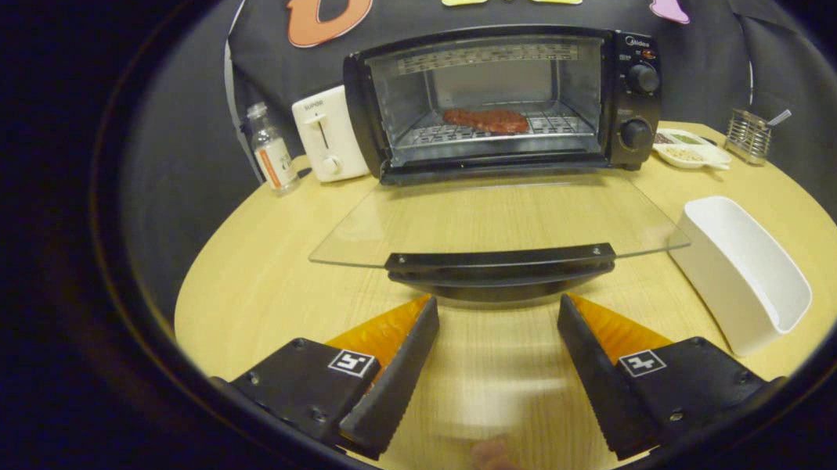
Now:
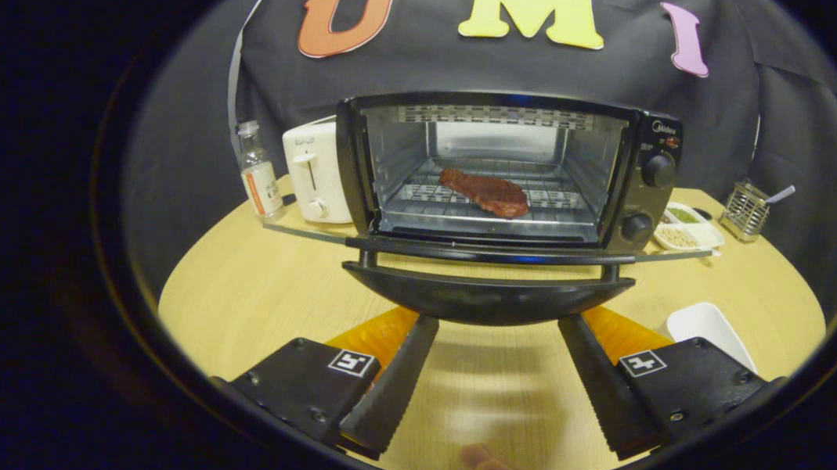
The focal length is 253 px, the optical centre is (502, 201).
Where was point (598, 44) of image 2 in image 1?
out of view
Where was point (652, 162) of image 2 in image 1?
[633, 69]
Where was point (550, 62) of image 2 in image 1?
[535, 18]
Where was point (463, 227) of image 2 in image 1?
[470, 151]
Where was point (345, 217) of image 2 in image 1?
[359, 168]
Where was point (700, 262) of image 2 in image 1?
[710, 177]
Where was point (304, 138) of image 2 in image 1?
[313, 103]
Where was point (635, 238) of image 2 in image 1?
[635, 142]
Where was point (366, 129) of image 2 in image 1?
[370, 76]
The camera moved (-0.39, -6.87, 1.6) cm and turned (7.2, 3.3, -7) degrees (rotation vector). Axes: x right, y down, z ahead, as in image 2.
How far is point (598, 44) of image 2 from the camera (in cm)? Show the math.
Match in image 1: out of view, so can't triangulate
Depth: about 47.8 cm
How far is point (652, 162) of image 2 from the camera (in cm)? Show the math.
Match in image 1: (633, 69)
Lens distortion: too large to triangulate
Depth: about 20.8 cm
